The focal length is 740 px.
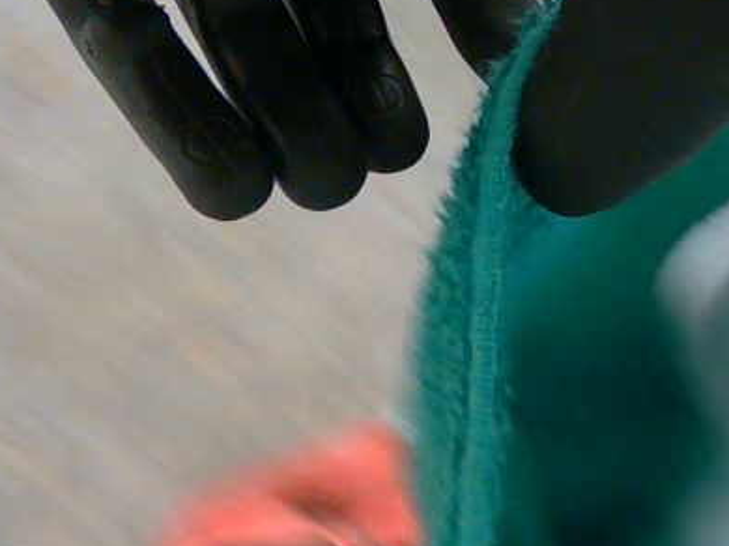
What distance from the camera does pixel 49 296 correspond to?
1.931 ft

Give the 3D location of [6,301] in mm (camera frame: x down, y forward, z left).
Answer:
(21, 583, 276)

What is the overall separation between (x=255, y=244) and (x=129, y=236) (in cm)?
9.8

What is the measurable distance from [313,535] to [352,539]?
0.75 inches

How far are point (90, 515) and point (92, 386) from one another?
108mm

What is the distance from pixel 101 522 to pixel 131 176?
28.5cm

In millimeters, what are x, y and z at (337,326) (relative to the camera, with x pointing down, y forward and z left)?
(45, 637, 22)

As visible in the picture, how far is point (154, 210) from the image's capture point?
0.59m

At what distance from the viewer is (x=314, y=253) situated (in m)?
0.62

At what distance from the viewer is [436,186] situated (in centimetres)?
63.4

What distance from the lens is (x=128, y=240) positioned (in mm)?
592

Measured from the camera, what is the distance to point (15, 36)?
1.813 feet

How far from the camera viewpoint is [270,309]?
2.044 ft

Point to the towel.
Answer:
[505, 382]

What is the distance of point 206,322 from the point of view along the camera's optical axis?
24.19 inches
